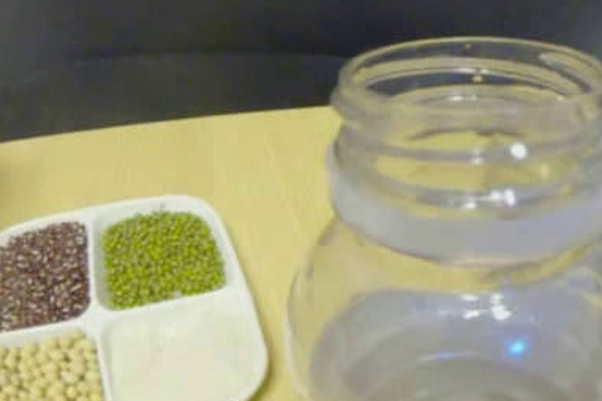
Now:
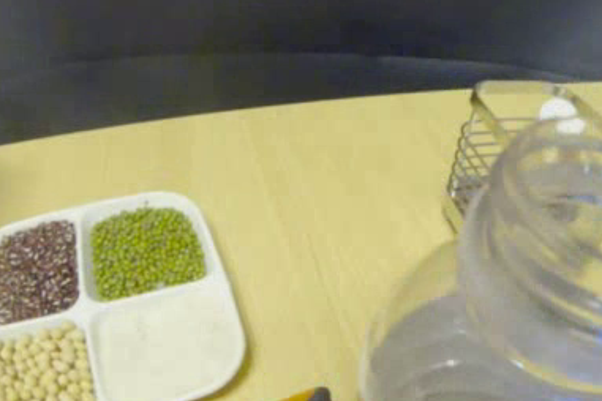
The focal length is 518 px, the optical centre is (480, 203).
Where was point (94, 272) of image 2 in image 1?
[106, 278]
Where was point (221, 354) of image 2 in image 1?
[242, 368]
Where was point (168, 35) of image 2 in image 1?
[186, 34]
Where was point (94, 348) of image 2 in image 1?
[105, 358]
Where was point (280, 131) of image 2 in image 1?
[301, 136]
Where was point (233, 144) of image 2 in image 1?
[252, 148]
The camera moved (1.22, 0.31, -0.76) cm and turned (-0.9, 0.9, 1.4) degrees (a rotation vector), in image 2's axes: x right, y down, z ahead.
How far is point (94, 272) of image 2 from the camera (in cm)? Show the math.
Match in image 1: (106, 278)
Lens distortion: too large to triangulate
Estimated depth ≈ 20.9 cm
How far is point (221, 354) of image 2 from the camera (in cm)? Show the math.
Match in image 1: (242, 368)
Lens distortion: too large to triangulate
Estimated depth ≈ 20.1 cm
